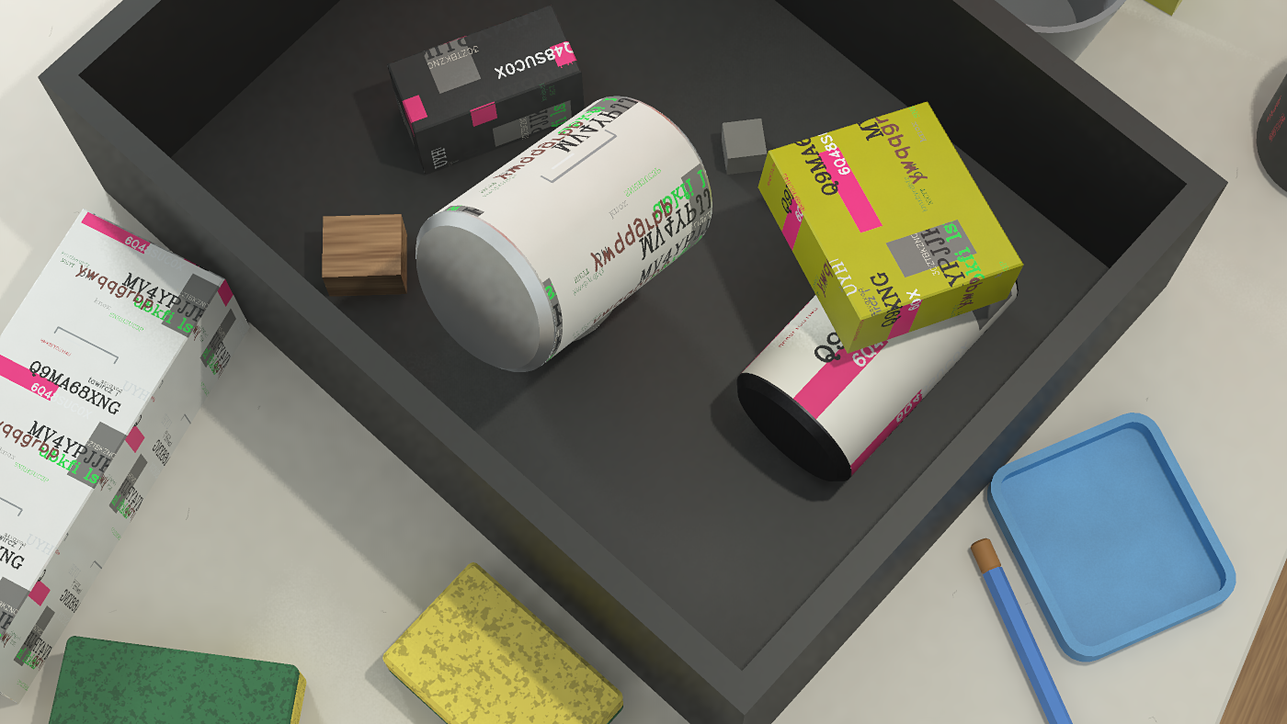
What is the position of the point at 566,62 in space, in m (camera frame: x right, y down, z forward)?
(-0.035, -0.137, 1.016)

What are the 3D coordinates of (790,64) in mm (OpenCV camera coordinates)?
(70, -143, 1068)

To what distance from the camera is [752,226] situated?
3.414 ft

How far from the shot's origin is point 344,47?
42.24 inches

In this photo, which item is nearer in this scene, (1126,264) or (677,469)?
(1126,264)

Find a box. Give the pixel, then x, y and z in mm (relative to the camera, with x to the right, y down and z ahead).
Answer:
(888, 226), at (102, -57, 929)

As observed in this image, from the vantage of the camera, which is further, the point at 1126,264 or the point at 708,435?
the point at 708,435

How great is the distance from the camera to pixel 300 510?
1000mm

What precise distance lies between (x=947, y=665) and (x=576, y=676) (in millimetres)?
164

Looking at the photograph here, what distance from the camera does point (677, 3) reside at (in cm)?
107.9

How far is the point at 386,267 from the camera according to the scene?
1009 mm

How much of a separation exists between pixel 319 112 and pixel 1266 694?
1100 millimetres

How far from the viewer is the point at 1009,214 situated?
104.2 centimetres

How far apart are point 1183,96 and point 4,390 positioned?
0.561m

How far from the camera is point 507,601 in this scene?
960mm

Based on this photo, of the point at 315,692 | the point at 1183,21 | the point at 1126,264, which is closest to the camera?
the point at 1126,264

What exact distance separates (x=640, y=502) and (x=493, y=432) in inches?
2.93

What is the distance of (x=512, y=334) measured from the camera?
88.4 cm
